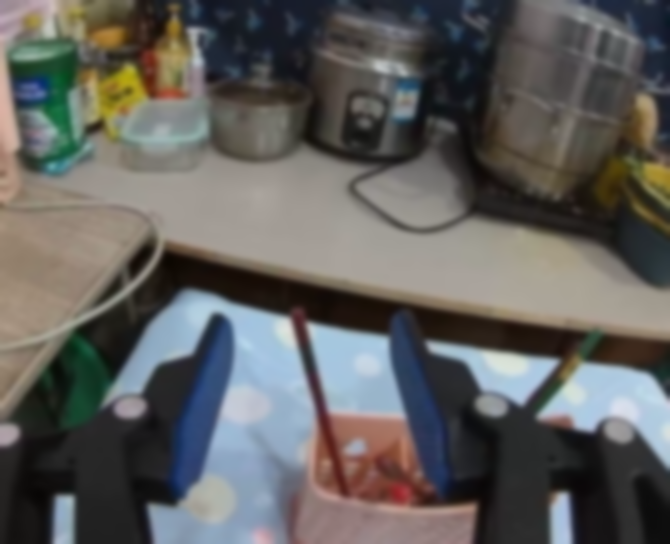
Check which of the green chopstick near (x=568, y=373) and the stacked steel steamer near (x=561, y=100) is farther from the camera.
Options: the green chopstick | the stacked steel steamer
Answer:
the stacked steel steamer
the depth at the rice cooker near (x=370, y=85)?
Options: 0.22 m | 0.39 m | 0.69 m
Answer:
0.69 m
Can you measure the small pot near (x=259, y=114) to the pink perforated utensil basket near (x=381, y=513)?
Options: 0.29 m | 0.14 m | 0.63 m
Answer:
0.63 m
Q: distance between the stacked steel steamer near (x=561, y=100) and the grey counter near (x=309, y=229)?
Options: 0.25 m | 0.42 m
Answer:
0.42 m
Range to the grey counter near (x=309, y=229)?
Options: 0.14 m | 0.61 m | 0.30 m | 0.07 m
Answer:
0.61 m
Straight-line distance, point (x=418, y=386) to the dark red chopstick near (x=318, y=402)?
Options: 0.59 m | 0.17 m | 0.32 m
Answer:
0.17 m
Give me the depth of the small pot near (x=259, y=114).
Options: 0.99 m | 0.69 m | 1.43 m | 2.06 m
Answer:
0.69 m
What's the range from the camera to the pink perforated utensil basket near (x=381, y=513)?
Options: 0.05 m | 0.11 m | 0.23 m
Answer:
0.23 m
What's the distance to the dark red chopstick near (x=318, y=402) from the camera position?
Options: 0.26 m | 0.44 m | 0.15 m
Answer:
0.26 m
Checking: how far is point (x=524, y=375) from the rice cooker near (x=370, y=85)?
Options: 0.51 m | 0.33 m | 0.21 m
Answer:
0.51 m
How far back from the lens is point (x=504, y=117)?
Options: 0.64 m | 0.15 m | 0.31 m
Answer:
0.64 m
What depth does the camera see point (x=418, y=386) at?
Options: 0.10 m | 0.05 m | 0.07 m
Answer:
0.10 m
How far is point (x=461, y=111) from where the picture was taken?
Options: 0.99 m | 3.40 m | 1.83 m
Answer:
0.99 m
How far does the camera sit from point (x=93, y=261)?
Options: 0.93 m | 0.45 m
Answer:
0.45 m
